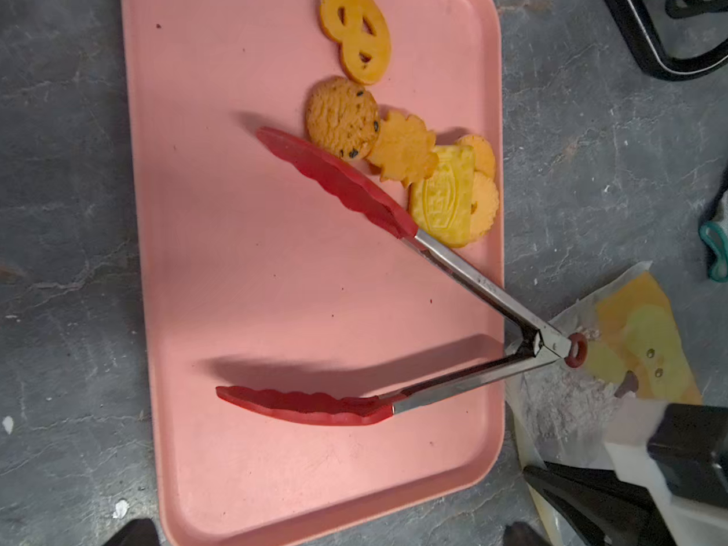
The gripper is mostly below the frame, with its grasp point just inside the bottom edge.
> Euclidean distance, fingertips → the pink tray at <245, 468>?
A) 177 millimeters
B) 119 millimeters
B) 119 millimeters
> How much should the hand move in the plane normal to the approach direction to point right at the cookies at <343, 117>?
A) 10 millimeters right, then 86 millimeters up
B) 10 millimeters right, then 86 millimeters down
A) 10 millimeters right, then 86 millimeters up
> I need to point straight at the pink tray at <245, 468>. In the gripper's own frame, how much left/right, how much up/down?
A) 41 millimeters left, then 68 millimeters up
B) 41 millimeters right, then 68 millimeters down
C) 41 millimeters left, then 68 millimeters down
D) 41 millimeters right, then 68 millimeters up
C) 41 millimeters left, then 68 millimeters down
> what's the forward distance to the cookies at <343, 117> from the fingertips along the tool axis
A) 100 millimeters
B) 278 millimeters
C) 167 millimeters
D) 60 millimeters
C) 167 millimeters
